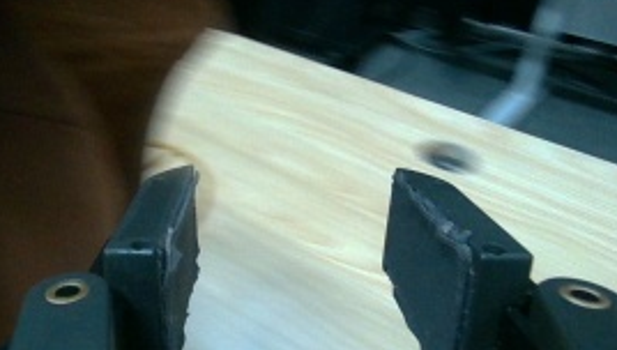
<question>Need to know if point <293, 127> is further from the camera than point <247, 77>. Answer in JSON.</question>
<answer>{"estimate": false}</answer>
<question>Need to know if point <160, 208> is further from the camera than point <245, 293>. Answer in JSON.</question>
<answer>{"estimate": false}</answer>
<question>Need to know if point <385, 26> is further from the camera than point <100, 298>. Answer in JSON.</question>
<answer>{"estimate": true}</answer>
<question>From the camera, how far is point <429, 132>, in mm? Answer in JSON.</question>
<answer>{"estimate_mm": 542}</answer>
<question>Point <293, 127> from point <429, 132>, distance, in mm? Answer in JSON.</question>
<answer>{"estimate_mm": 141}</answer>
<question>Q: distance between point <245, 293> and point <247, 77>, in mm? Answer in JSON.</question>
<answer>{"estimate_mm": 334}</answer>
